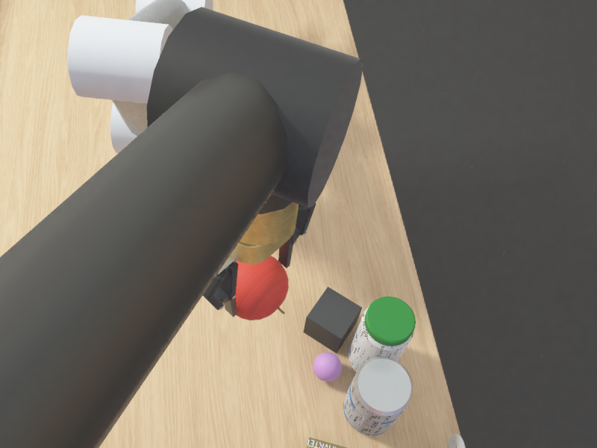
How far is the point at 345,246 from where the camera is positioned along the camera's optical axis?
3.176 ft

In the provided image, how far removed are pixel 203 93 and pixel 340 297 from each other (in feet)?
1.88

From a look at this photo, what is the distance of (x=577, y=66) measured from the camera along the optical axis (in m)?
2.62

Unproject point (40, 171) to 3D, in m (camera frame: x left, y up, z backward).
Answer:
(0.429, 0.087, -1.005)

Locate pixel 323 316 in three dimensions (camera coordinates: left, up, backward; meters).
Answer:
(-0.035, -0.129, -0.840)

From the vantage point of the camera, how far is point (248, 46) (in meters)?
0.35

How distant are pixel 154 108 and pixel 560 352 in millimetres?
1872

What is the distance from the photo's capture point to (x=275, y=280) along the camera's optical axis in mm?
619

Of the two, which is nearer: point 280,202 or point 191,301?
point 191,301

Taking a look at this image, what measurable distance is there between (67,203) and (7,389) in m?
0.09

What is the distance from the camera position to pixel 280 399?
83.3 centimetres

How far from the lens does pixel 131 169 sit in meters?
0.26

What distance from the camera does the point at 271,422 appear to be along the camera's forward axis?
32.09 inches

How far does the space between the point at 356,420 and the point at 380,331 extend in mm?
134

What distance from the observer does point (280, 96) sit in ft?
1.11

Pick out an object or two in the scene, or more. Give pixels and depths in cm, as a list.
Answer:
- cube [332, 319]: 83.8 cm
- ball [327, 366]: 82.2 cm
- jar [383, 331]: 74.2 cm
- can [377, 396]: 73.3 cm

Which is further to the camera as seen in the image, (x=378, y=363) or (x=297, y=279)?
(x=297, y=279)

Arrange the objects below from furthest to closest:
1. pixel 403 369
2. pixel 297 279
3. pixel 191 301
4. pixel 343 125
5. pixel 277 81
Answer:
pixel 297 279
pixel 403 369
pixel 343 125
pixel 277 81
pixel 191 301
